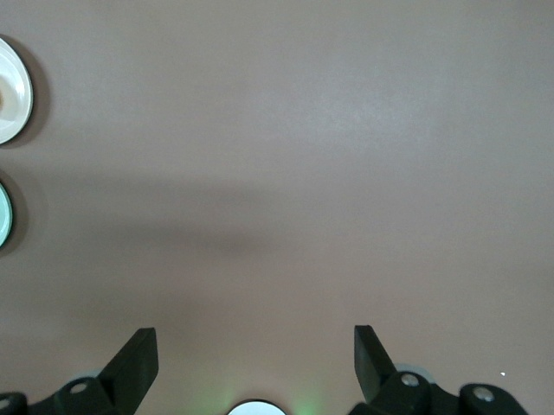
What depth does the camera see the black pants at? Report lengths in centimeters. I'd need a view that shows the black pants, and this one doesn't.
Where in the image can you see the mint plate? (x=4, y=217)
